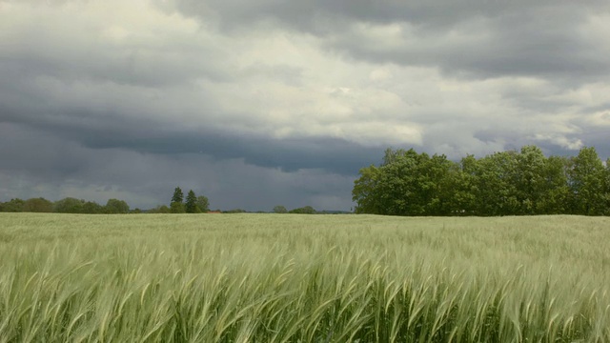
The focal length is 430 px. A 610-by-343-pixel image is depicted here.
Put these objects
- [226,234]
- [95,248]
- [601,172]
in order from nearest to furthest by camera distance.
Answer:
[95,248] < [226,234] < [601,172]

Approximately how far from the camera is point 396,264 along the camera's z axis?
95.0 inches

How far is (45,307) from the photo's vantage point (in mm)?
1521

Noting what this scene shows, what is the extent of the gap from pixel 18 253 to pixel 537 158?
57.5 meters

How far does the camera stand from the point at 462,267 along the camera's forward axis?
2.46 m

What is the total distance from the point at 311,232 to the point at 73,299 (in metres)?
4.34

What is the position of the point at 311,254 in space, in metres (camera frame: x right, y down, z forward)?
(0.04, 0.49, 2.56)

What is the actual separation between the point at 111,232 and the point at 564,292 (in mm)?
9552

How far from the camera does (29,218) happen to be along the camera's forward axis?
1819 cm

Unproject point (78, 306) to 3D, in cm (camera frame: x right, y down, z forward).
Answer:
(-83, 50, 160)

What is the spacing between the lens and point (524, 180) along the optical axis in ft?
167

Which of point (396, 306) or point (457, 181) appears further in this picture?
point (457, 181)

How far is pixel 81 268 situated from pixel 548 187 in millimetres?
56507

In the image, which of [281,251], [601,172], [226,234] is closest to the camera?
[281,251]

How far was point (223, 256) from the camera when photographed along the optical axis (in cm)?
232

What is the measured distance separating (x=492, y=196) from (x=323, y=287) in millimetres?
54543

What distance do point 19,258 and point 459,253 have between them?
3099mm

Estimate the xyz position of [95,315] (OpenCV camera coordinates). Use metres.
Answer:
(-0.68, 0.47, 1.42)

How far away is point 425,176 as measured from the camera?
186 feet

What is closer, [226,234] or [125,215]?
[226,234]

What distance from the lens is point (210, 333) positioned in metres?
1.43

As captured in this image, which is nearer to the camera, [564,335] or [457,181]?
[564,335]

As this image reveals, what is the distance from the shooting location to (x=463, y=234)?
22.6 ft
